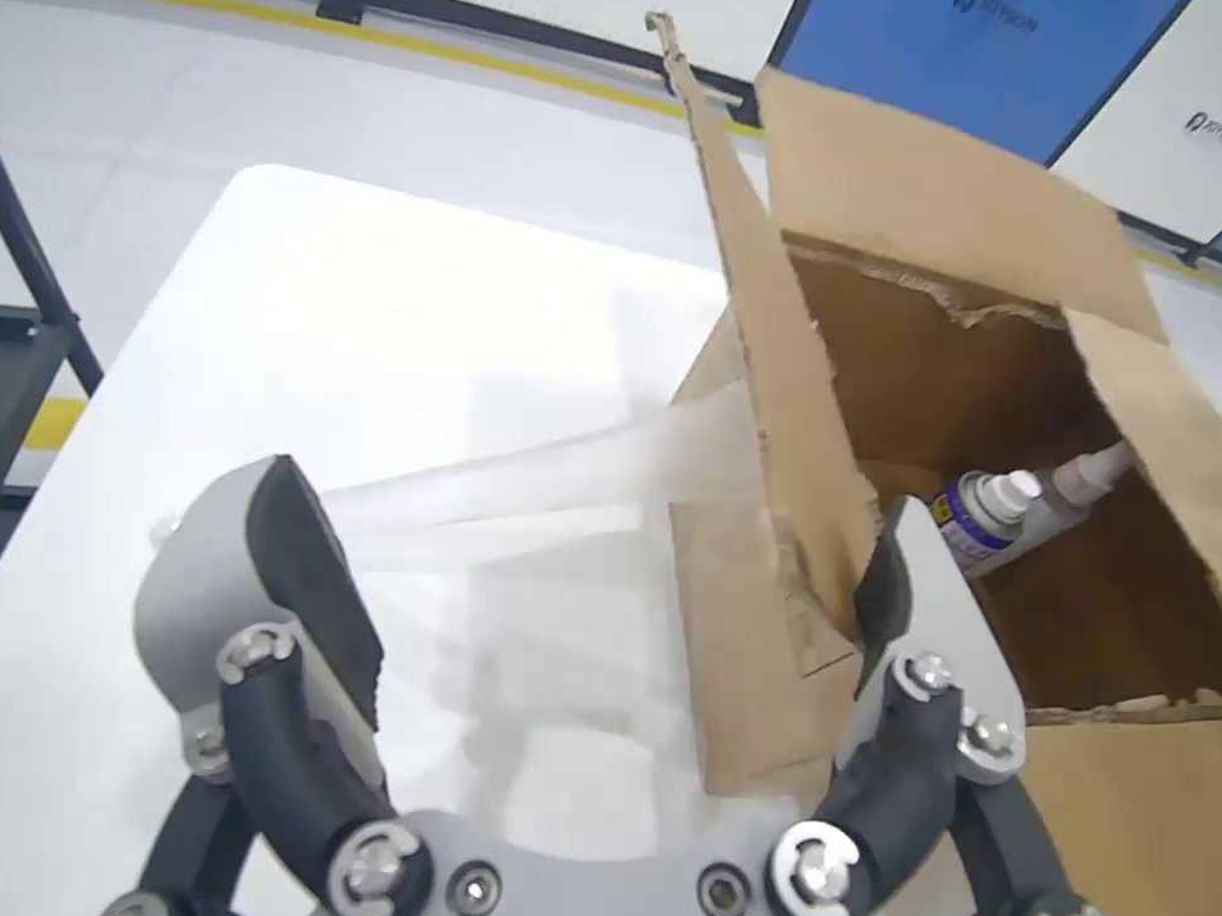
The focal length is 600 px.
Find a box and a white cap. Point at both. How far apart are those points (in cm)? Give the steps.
Box: at (936, 309), depth ≈ 33.5 cm
White cap: at (1008, 492), depth ≈ 30.9 cm
Offset across the image ≈ 10.7 cm
Depth offset = 33.5 - 30.9 = 2.6 cm
Total distance = √(offset across the image² + depth offset²) = √(10.7² + 2.6²) = 11.0 cm
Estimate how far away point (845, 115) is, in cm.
34.4
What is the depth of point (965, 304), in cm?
33.6
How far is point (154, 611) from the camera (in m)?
0.080
